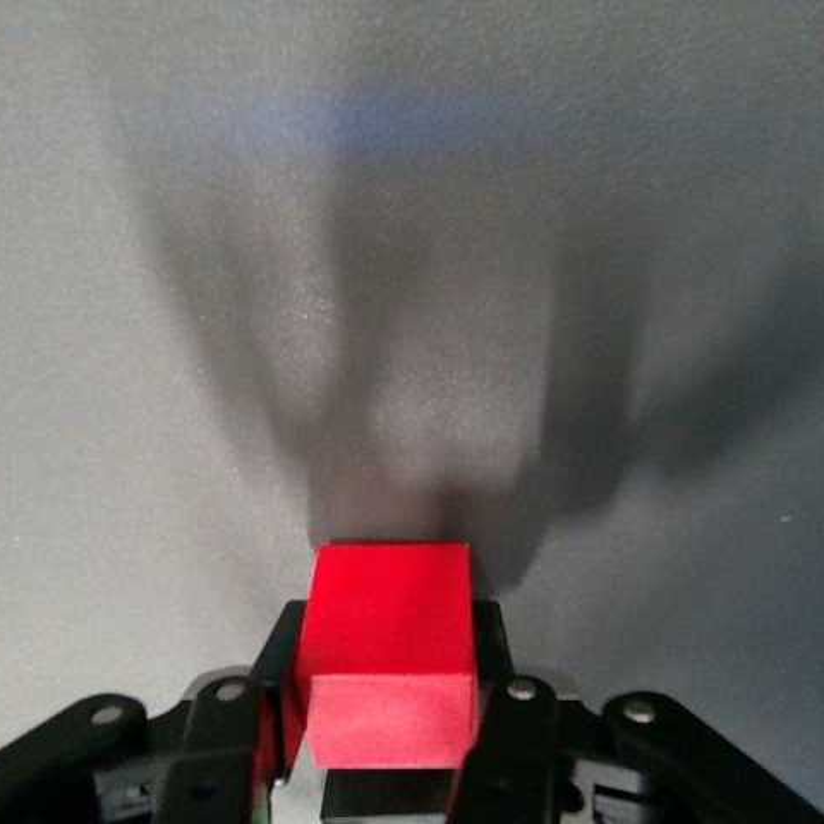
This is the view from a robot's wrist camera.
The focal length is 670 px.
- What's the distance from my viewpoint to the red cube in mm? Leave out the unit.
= 128
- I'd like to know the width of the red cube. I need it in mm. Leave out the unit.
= 34
